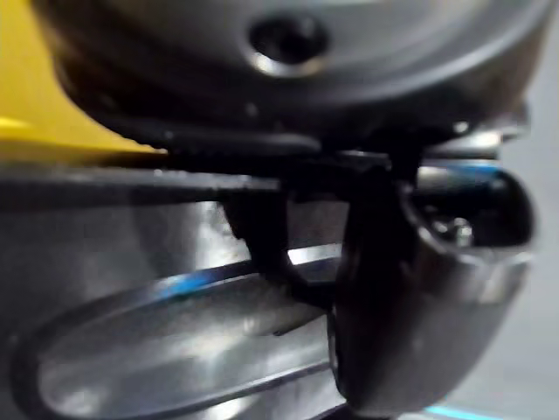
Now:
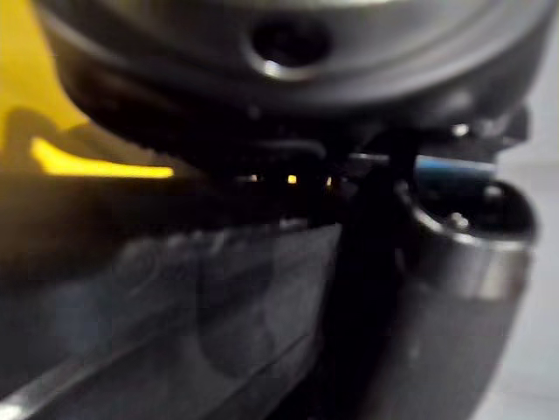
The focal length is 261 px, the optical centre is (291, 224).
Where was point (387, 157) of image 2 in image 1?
on the gripper
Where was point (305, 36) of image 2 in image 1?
on the gripper
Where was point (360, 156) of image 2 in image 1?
on the gripper
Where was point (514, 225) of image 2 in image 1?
on the gripper
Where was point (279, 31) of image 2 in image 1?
on the gripper
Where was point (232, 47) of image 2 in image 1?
on the gripper
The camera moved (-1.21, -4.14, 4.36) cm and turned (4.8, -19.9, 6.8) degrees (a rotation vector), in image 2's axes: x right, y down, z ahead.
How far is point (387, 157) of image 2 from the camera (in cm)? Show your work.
In image 1: it moves with the camera, so can't triangulate
Depth by eye ≈ 4.9 cm
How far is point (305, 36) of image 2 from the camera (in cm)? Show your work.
In image 1: it moves with the camera, so can't triangulate
Depth by eye ≈ 3.5 cm
